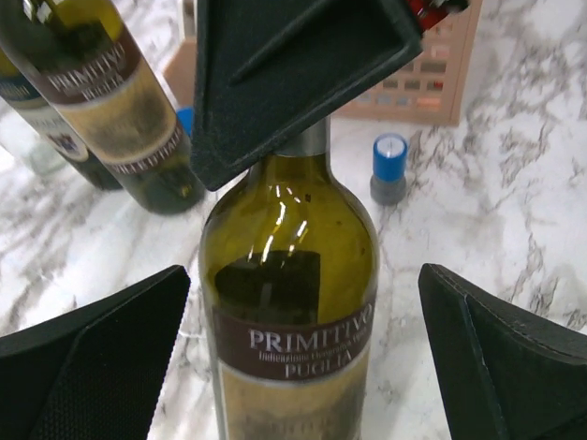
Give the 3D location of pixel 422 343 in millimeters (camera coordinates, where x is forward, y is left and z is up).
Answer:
(297, -97, -92)

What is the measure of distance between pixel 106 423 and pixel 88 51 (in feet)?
0.784

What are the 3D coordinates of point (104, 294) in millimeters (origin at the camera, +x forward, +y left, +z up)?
(370, 167, -66)

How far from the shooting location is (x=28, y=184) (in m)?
0.463

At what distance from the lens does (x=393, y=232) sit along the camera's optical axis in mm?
350

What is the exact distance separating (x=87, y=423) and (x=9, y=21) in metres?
0.252

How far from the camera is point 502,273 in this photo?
1.024ft

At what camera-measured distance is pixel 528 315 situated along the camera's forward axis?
0.092 metres

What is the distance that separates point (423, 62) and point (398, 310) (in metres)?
0.217

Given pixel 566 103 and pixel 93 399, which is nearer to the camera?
pixel 93 399

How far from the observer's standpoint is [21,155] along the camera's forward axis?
443mm

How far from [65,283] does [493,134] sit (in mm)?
431

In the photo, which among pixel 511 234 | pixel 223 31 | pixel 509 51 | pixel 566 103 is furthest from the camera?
pixel 509 51

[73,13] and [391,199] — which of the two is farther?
[391,199]

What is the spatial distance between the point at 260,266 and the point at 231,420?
81 millimetres

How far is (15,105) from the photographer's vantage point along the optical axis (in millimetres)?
337

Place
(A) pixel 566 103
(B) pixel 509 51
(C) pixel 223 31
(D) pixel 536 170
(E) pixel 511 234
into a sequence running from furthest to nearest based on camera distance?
(B) pixel 509 51, (A) pixel 566 103, (D) pixel 536 170, (E) pixel 511 234, (C) pixel 223 31

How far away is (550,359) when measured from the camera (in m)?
0.064

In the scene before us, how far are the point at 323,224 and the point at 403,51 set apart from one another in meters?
0.059

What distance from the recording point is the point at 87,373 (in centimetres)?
8.8

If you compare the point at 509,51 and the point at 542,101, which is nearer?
the point at 542,101

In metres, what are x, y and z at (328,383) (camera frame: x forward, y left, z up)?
(0.153, -0.013, -0.062)

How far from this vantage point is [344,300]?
14.1cm
